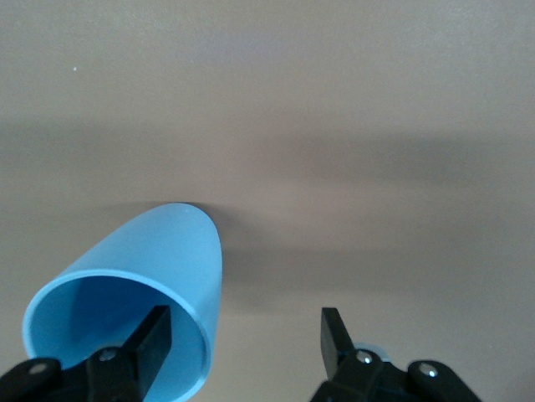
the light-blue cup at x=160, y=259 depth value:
14.1 centimetres.
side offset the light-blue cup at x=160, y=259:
Left by 3.7 centimetres.
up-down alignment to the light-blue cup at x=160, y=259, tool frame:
Up by 3.7 centimetres.
